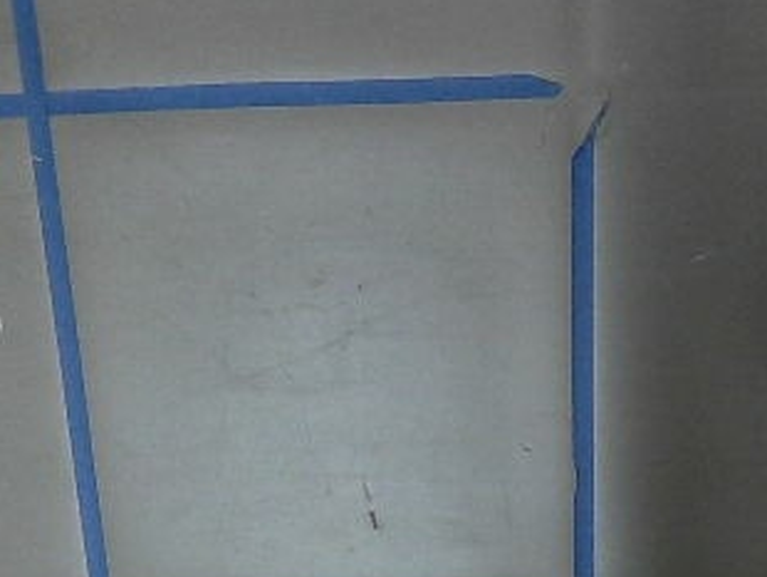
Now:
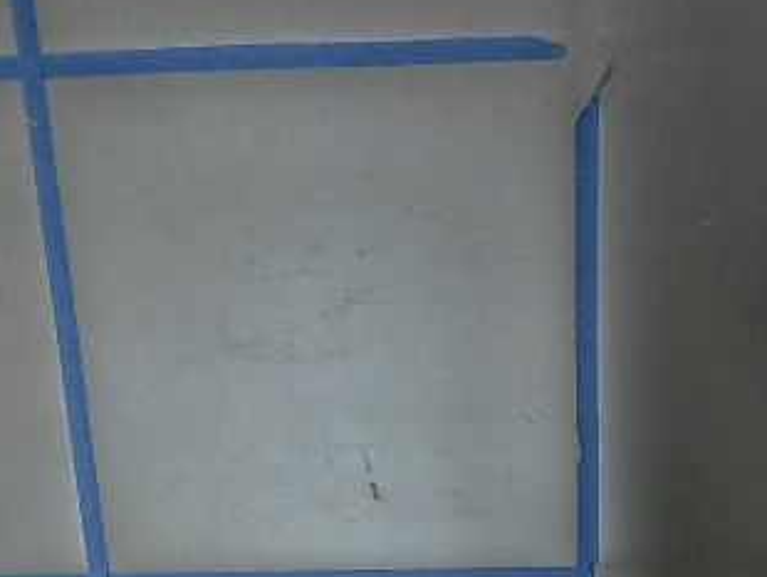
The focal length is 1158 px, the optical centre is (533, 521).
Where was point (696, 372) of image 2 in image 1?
[691, 403]
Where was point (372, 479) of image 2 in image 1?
[371, 508]
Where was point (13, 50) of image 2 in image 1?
[18, 88]
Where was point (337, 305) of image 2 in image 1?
[337, 338]
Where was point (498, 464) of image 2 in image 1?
[496, 493]
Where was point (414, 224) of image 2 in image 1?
[413, 258]
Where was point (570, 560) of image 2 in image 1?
out of view
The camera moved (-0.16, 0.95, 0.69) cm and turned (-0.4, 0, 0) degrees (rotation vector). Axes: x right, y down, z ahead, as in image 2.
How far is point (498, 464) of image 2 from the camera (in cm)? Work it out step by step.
Same point in image 1: (496, 493)
Lens distortion: small
Without the rotation = (496, 493) rotated by (0.4, 0, 0) degrees = (496, 485)
Shift in y = 485 - 464 = 21 px
Pixels from centre = 485 - 521 = -36 px
Depth = (focal length * move down - pixels from centre * move ahead) / shift = (1158 * 0.95 - (-36) * 0.69) / 21 = (1100.1 - (-24.84)) / 21 = 1124.94 / 21 = 53.6 cm
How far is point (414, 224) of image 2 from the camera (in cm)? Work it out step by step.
Same point in image 1: (413, 258)
Lens distortion: small
Without the rotation = (413, 258) rotated by (0.4, 0, 0) degrees = (413, 249)
Shift in y = 249 - 224 = 25 px
Pixels from centre = 249 - 521 = -272 px
Depth = (focal length * move down - pixels from centre * move ahead) / shift = (1158 * 0.95 - (-272) * 0.69) / 25 = (1100.1 - (-187.68)) / 25 = 1287.78 / 25 = 51.5 cm
